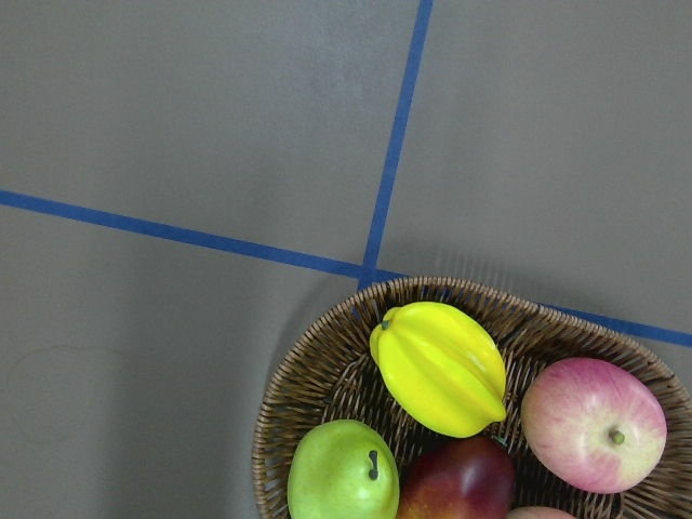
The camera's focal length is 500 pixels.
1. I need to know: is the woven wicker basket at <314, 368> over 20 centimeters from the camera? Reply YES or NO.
YES
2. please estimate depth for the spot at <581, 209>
about 38.2 centimeters
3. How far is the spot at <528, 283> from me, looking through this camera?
about 37.5 centimeters
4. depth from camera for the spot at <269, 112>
about 36.7 centimeters
